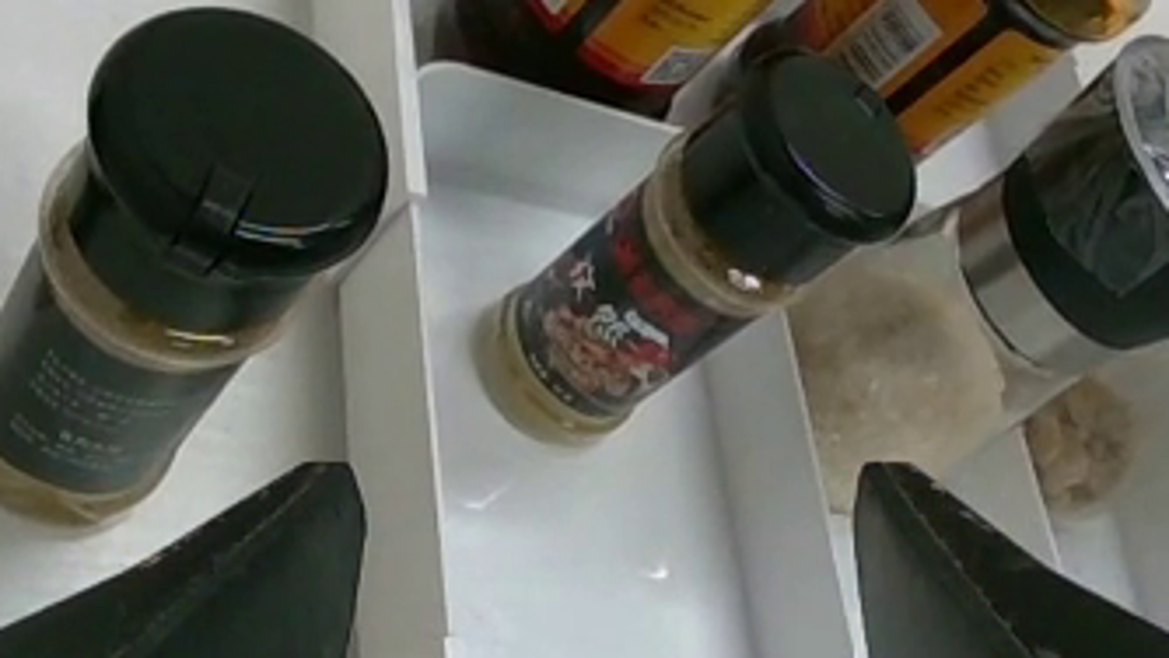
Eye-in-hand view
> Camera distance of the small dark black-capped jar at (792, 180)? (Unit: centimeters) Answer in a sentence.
The range from the camera to the small dark black-capped jar at (792, 180) is 23.9 cm.
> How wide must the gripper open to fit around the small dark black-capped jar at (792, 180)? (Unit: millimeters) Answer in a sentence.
In reality, the small dark black-capped jar at (792, 180) is 34 mm wide.
